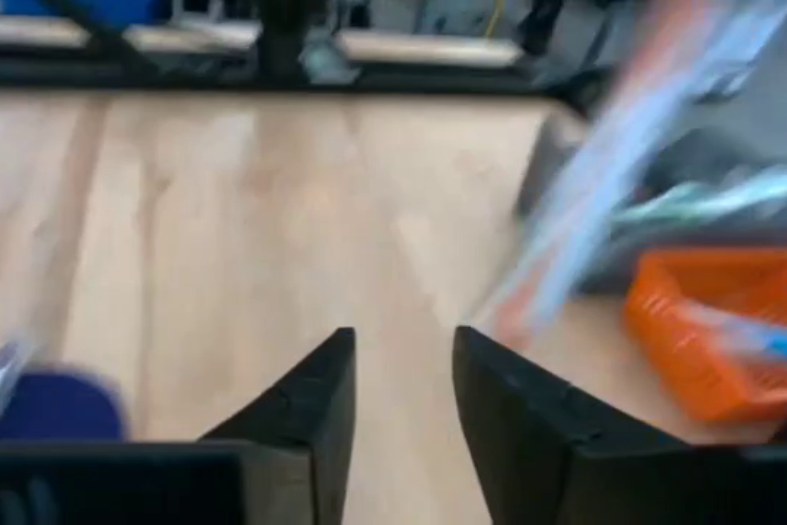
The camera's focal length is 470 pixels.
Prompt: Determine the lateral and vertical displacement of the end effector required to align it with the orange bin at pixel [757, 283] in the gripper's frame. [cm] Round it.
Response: 30cm right, 9cm down

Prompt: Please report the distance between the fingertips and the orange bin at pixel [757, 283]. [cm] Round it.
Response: 40cm

